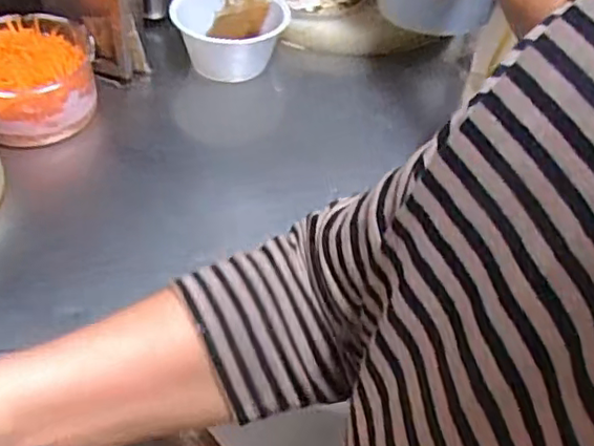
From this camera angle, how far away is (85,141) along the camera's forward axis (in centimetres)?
82.4

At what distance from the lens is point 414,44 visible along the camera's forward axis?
1034 millimetres

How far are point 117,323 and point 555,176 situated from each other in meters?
0.225

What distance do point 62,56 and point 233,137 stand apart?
0.353 metres

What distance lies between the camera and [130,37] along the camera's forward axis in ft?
2.864

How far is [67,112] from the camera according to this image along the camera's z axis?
787 mm

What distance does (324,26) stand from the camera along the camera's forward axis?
3.279ft

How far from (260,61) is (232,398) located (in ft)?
2.208

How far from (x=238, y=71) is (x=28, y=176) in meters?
0.332

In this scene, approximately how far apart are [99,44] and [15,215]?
0.271 metres

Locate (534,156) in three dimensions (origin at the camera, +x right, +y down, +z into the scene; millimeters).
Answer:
(87, -24, 243)

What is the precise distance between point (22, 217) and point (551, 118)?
63.8cm

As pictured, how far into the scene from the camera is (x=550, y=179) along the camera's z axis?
0.236 m

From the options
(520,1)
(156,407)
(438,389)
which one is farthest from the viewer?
(520,1)

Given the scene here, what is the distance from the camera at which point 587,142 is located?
0.747 feet

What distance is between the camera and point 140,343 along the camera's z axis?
336mm

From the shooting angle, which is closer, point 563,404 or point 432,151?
point 563,404

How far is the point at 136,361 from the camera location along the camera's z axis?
0.331 m

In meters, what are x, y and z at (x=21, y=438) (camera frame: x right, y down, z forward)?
(-0.130, 0.102, 0.300)

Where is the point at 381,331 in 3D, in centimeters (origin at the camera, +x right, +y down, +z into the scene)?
(3.8, 4.9, 29.4)

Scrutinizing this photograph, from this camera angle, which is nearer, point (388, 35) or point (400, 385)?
point (400, 385)

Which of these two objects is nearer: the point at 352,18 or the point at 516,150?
the point at 516,150

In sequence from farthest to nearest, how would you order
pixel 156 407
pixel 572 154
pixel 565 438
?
pixel 156 407
pixel 572 154
pixel 565 438
